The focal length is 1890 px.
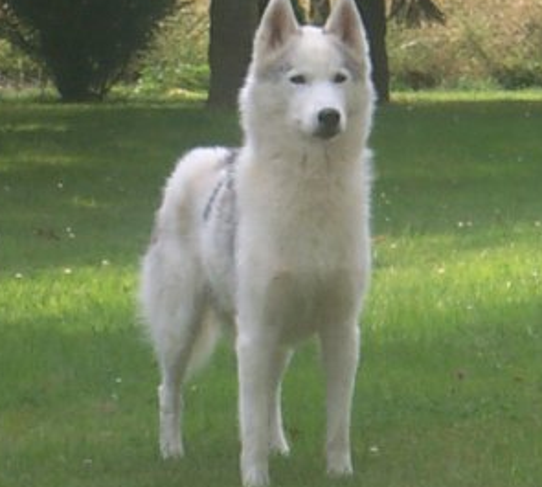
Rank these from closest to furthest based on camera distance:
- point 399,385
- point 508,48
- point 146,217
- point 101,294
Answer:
point 399,385 → point 101,294 → point 146,217 → point 508,48

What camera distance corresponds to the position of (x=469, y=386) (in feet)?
25.9

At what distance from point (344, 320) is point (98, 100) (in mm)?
20226

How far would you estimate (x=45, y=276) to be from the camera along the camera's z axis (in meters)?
11.1

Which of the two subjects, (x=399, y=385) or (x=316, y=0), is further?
(x=316, y=0)

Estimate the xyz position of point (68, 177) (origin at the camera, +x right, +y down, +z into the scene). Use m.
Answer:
(-1.74, -0.57, 16.38)

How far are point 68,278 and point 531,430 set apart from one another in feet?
14.6

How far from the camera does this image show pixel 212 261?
686 centimetres

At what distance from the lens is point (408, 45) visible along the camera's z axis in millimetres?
29981

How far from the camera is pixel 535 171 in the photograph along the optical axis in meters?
16.2

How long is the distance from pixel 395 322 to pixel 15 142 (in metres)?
10.5

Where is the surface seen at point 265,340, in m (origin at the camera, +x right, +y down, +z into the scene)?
(-0.02, 0.33, 6.47)

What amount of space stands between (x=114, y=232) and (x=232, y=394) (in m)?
5.31

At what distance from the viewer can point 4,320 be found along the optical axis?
9644mm

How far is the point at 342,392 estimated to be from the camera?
21.5ft

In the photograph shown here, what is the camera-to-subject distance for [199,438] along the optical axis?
730 cm

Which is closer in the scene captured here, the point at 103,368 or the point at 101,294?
the point at 103,368

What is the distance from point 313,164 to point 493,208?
766cm

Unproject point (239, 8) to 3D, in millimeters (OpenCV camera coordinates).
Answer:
(-359, -2705, 21821)

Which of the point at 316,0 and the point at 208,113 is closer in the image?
the point at 208,113

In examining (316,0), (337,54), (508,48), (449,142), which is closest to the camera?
(337,54)

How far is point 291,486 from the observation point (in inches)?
252

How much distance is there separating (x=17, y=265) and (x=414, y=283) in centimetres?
263
